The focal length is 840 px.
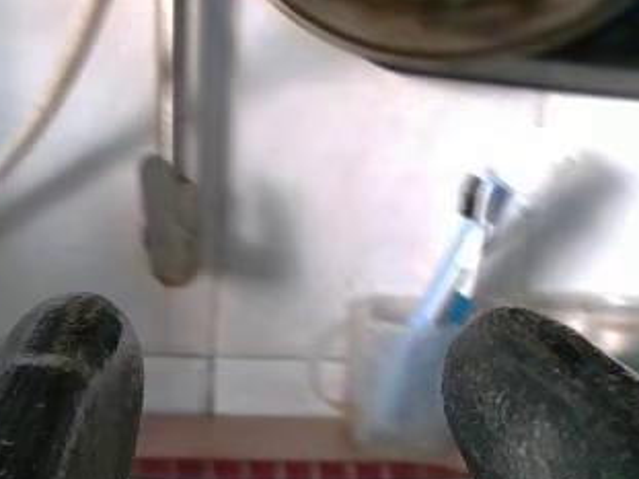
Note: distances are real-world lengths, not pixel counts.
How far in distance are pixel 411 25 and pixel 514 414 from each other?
1.181 ft

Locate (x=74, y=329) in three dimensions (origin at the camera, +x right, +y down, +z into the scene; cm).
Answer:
(-2.6, 1.0, 8.6)

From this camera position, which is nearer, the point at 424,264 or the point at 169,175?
the point at 169,175

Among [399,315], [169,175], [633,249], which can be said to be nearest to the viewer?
[169,175]

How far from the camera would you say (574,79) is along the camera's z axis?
47.9cm

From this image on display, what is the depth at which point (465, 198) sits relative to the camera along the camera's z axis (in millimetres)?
407

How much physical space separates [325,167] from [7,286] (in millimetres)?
196

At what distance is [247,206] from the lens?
47.8cm

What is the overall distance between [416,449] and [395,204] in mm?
140

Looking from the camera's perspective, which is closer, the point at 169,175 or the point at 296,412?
the point at 169,175

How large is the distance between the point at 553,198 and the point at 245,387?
0.215 m

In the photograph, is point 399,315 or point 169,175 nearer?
point 169,175

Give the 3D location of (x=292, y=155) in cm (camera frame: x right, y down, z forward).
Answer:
(-1.6, -4.8, 47.7)

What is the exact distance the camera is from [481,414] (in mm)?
97

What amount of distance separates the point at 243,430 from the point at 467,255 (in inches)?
6.50

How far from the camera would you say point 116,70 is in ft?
1.483

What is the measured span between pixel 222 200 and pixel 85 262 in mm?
87

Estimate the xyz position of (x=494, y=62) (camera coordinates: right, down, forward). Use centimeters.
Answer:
(9.2, -9.4, 45.6)

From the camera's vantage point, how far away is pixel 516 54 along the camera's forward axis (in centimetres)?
44.5

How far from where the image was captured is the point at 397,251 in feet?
1.629

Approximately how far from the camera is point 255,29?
462 mm

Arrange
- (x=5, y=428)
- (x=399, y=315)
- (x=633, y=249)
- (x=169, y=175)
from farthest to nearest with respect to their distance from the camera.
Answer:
(x=633, y=249), (x=399, y=315), (x=169, y=175), (x=5, y=428)

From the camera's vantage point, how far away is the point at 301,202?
48.2cm
